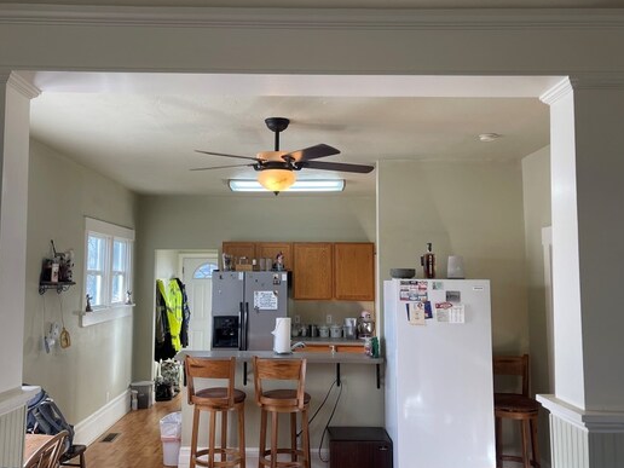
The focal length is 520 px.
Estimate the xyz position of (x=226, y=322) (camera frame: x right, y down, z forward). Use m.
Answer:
(-0.98, 1.01, 5.91)

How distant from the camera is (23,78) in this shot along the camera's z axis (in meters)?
1.98

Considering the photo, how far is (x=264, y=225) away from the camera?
22.1 ft

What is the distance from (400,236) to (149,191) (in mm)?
3461

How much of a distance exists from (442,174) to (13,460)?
146 inches

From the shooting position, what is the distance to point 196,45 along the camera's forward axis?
1.96m

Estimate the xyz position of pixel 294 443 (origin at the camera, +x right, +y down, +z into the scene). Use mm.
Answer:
(-137, 1598, 4002)

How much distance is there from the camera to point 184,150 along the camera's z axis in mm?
4267

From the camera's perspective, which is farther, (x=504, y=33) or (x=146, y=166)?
(x=146, y=166)

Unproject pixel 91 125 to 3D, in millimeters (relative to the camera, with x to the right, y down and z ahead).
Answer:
(-1536, -757, 3519)

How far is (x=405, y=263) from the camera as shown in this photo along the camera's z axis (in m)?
4.49

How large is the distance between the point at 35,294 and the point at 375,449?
2.84 metres

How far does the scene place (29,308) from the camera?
154 inches

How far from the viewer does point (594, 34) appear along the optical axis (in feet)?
6.64

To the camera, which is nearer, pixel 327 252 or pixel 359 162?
pixel 359 162

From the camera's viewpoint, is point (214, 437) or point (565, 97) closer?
point (565, 97)

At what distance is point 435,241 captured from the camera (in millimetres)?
4493

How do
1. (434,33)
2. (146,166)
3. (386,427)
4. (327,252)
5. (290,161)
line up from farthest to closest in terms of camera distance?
1. (327,252)
2. (146,166)
3. (386,427)
4. (290,161)
5. (434,33)

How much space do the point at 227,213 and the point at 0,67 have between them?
485 cm

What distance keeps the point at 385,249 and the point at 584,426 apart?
2.69 m

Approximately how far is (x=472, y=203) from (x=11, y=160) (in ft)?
11.9

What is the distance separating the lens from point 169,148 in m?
4.18

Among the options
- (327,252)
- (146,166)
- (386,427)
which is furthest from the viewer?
(327,252)
